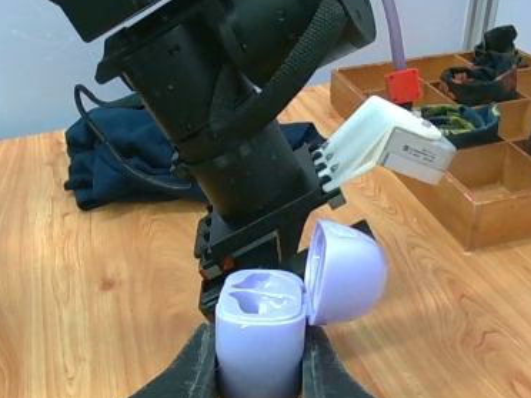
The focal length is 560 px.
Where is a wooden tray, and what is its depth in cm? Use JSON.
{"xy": [510, 206], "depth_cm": 46.0}
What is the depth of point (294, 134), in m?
0.630
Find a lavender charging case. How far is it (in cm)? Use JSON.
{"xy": [266, 308], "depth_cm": 12.5}
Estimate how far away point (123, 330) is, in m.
0.417
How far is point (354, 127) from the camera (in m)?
0.312
